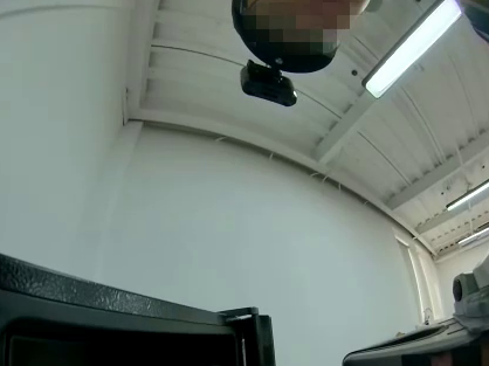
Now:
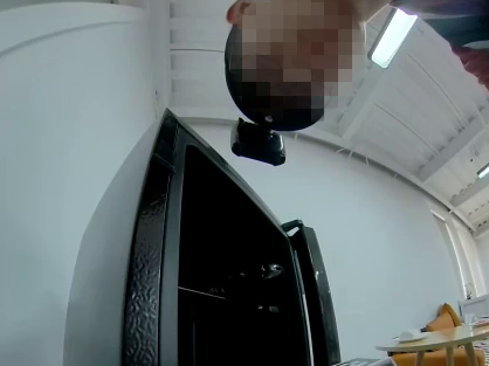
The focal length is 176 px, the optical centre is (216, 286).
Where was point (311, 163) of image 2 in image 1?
[284, 184]
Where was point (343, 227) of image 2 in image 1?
[308, 259]
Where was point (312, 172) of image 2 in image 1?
[283, 196]
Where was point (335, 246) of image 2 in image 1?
[297, 280]
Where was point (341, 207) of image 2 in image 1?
[308, 237]
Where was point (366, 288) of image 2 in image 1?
[325, 324]
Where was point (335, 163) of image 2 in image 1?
[308, 187]
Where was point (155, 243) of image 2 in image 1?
moved
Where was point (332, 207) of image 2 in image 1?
[299, 237]
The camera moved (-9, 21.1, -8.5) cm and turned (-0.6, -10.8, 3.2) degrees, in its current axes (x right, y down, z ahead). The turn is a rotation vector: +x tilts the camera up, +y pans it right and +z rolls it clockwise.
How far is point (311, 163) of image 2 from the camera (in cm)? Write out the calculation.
Match in image 1: (284, 184)
Lens distortion: too large to triangulate
Estimated depth ≈ 138.1 cm
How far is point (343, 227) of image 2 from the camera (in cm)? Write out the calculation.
Match in image 1: (308, 259)
Lens distortion: too large to triangulate
Estimated depth ≈ 122.7 cm
